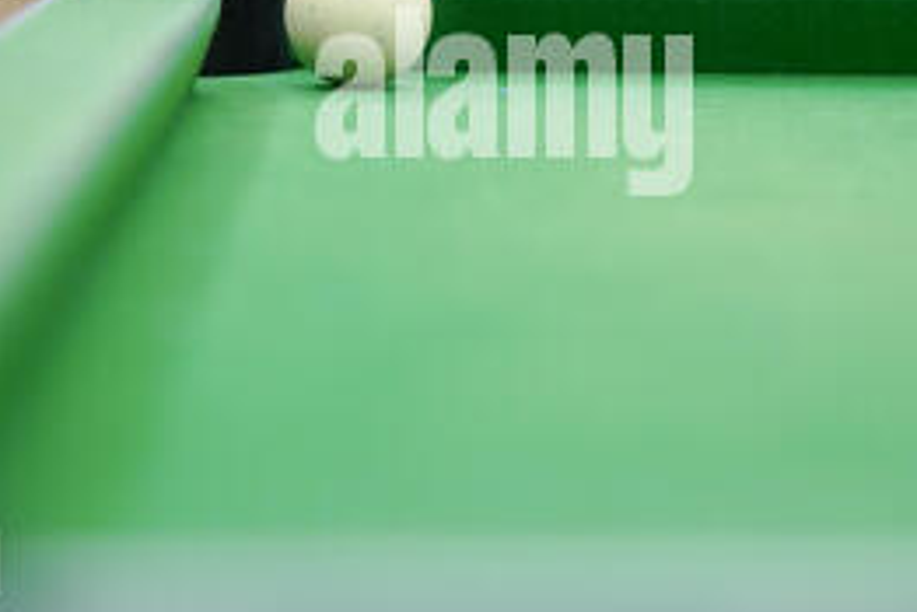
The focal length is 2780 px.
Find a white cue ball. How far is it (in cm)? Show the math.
Location: (358, 8)
Opposite edges: (288, 5), (432, 12)
Size in the image = sqrt((432 - 288)**2 + (12 - 5)**2) = 144 px
Real size ~ 5.7 cm
Depth = focal length * real size / size in the image = 2780 * 5.7 / 144 = 110.0 cm
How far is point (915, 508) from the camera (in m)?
0.685
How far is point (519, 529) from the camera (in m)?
0.671
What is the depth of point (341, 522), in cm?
67.5
